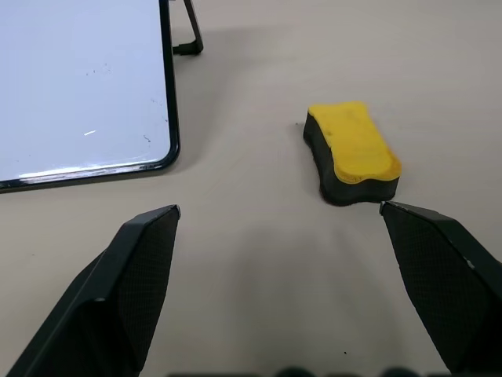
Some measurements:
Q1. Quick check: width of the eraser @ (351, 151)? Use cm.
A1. approx. 3.8cm

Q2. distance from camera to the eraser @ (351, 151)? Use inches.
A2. approx. 6.2in

